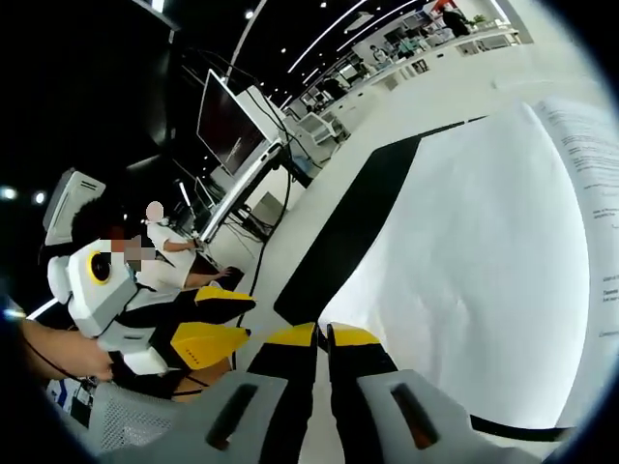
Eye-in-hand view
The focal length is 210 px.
- Is the spot at pixel x=371, y=101 more distant from the camera than 990 millimeters? Write 1 for yes and 0 for no.
- 1
- What is the distance between the camera and the spot at pixel x=345, y=119? In mm, please. Use a full sentence.
- In this image, the depth of the spot at pixel x=345, y=119 is roughly 2415 millimeters.
- How far does the spot at pixel x=312, y=233 lie from the point of view of this shot? In mm, please. Use a full sentence.
- The spot at pixel x=312, y=233 sits 308 millimeters from the camera.
- Find the distance between the spot at pixel x=331, y=148 and the camera. In mm, please. Use a full sentence.
- From the look of it, the spot at pixel x=331, y=148 is 3023 millimeters from the camera.
- What's the length of the vector from the spot at pixel x=452, y=255 to the spot at pixel x=371, y=101? In mm, please. Use a full sentence.
- The spot at pixel x=452, y=255 and the spot at pixel x=371, y=101 are 2494 millimeters apart.
- How far off is the spot at pixel x=468, y=181 from whoever took this picture? In mm, please. Use a full sentence.
- Looking through the camera, the spot at pixel x=468, y=181 is about 142 millimeters away.
- is the spot at pixel x=320, y=353 behind the spot at pixel x=452, y=255 depth-wise
Write 1 for yes and 0 for no.
- 1
